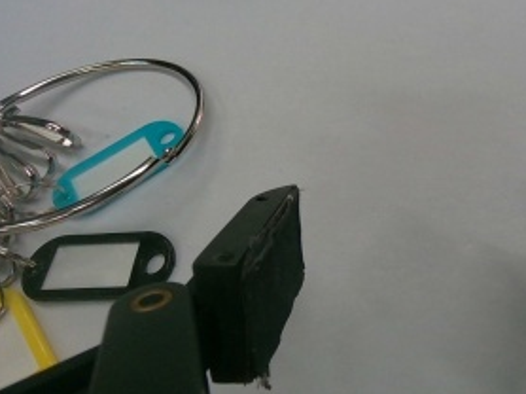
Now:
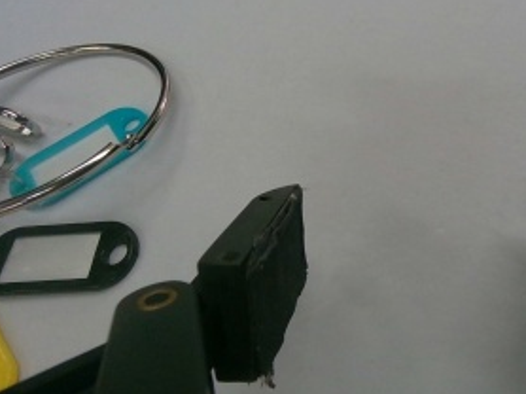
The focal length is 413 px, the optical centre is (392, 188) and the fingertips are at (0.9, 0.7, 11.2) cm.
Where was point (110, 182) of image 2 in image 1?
[148, 194]
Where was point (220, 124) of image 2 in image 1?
[252, 138]
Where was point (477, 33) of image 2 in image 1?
[498, 49]
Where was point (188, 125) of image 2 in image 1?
[221, 139]
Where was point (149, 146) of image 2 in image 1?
[185, 159]
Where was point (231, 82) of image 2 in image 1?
[263, 97]
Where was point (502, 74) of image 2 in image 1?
[520, 88]
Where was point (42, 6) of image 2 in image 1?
[82, 22]
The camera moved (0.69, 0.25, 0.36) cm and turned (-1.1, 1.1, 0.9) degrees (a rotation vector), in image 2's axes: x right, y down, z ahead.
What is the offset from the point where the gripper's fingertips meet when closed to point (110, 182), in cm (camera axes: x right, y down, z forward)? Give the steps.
In image 1: (148, 194)
Lens distortion: small
With the camera's turn undone = (148, 194) rotated by (1.1, -1.1, -0.9) degrees = (137, 190)
Disparity in x = 137 - 110 = 27 px
Pixels from centre = 137 - 392 = -255 px
Depth = (focal length · move right - pixels from centre · move ahead) / disparity = (413 · 0.69 - (-255) · 0.36) / 27 = (284.97 - (-91.8)) / 27 = 376.77 / 27 = 14.0 cm
Right of the camera = (x - centre x) · depth / focal length = (110 - 392) · 14.0 / 413 = -9.6 cm
Down from the camera = (y - centre y) · depth / focal length = (182 - 188) · 14.0 / 413 = -0.2 cm
Offset = (right, down, depth) - fingertips = (-9.6, -0.2, 14.0) - (0.9, 0.7, 11.2) = (-10.5, -0.9, 2.8) cm
Is that point where the fingertips would close? no
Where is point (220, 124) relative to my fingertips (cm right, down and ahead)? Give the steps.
In image 1: (252, 138)
Lens distortion: small
With the camera's turn undone = (252, 138) rotated by (1.1, -1.1, -0.9) degrees = (242, 132)
Disparity in x = 242 - 220 = 22 px
Pixels from centre = 242 - 392 = -150 px
Depth = (focal length · move right - pixels from centre · move ahead) / disparity = (413 · 0.69 - (-150) · 0.36) / 22 = (284.97 - (-54)) / 22 = 338.97 / 22 = 15.4 cm
Right of the camera = (x - centre x) · depth / focal length = (220 - 392) · 15.4 / 413 = -6.4 cm
Down from the camera = (y - centre y) · depth / focal length = (124 - 188) · 15.4 / 413 = -2.4 cm
Offset = (right, down, depth) - fingertips = (-6.4, -2.4, 15.4) - (0.9, 0.7, 11.2) = (-7.3, -3.1, 4.2) cm
Is that point where the fingertips would close? no
